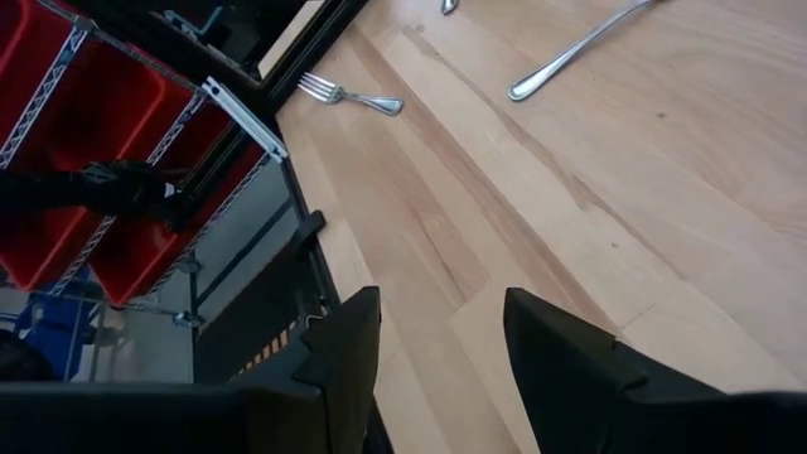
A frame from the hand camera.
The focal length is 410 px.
With respect to the gripper tips, the lateral displacement of the silver handle @ [387, 105] is 31 millimetres left.
In the wrist camera image, pointing straight at the silver handle @ [387, 105] requires the gripper to move up.
Along the tool axis, the silver handle @ [387, 105] sits beyond the tool tip by 382 millimetres.
